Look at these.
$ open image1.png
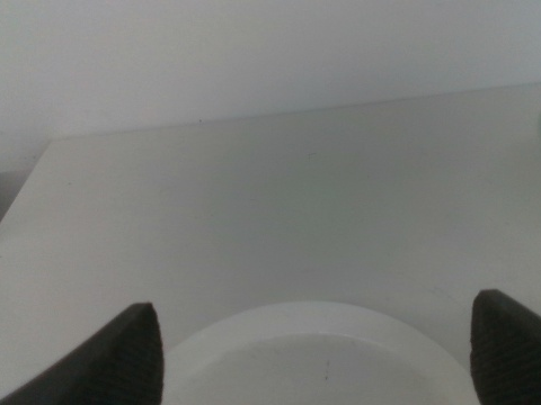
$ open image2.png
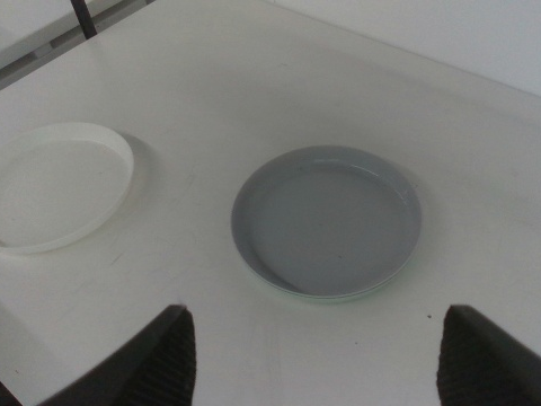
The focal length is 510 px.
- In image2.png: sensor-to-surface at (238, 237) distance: 20 inches
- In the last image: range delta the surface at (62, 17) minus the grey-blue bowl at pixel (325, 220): 13 inches
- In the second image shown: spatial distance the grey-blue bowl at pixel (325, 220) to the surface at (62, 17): 23 inches
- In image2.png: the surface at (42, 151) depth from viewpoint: 25 inches
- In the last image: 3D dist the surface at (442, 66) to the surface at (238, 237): 14 inches
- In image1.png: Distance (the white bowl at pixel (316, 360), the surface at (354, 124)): 14 inches
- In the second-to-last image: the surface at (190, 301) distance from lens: 14 inches
